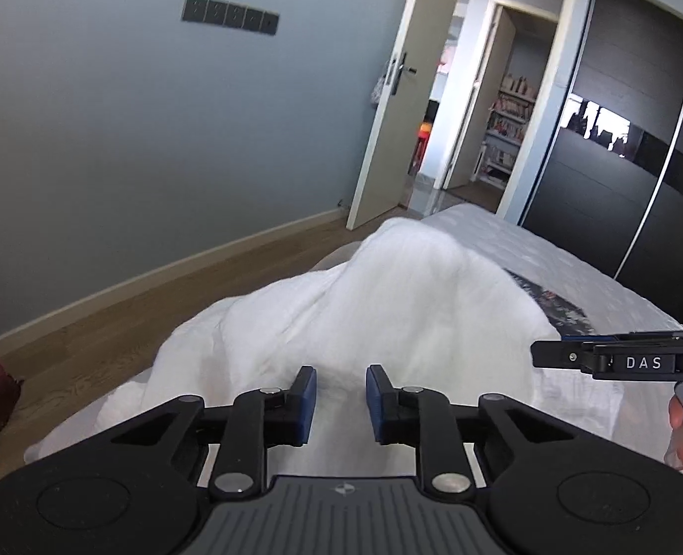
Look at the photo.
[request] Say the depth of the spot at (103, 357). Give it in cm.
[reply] The depth is 91.5 cm.
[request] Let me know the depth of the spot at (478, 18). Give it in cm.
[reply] Roughly 271.3 cm.
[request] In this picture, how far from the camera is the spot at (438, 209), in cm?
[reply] Estimated at 277.1 cm.
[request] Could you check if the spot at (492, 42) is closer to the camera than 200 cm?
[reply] no
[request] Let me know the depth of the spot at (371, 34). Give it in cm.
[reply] It's roughly 150.9 cm from the lens.
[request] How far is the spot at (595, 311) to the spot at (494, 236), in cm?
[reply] About 48.9 cm.
